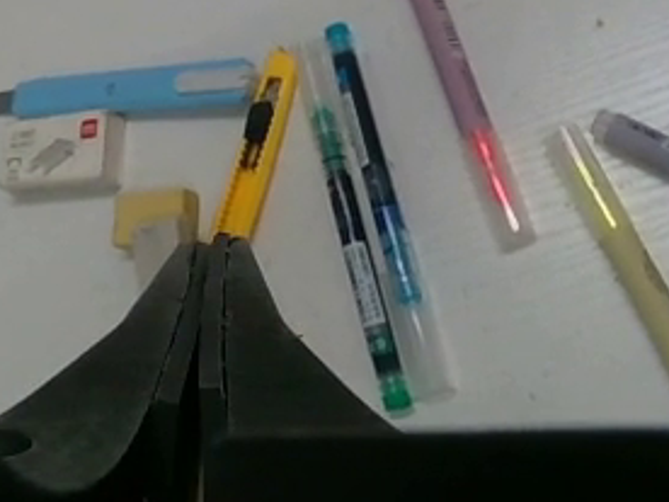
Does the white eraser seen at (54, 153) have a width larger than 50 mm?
no
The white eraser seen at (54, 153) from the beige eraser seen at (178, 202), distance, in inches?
The distance is about 2.6 in.
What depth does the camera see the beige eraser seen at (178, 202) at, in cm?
Estimated at 37.3 cm.
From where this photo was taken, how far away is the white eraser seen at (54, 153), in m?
It's about 0.404 m away.
